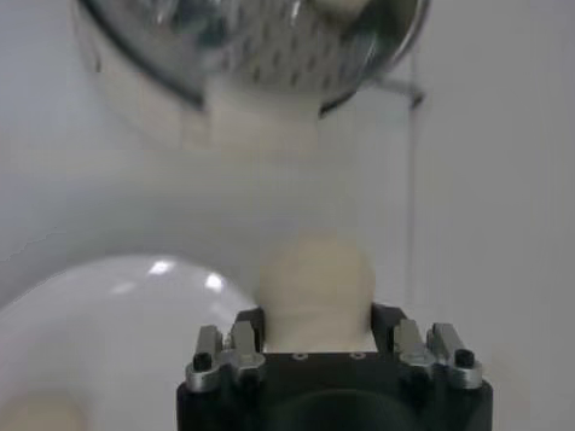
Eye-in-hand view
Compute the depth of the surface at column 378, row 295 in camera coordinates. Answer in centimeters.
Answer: 53.9 centimeters.
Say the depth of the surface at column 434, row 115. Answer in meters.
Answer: 0.617 meters.
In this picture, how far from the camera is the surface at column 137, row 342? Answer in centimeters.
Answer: 40.5 centimeters.
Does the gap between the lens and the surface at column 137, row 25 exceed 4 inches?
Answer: Yes.
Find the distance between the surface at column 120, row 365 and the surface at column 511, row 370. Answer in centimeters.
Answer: 58.9 centimeters.
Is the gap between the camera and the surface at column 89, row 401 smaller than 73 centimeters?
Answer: Yes.
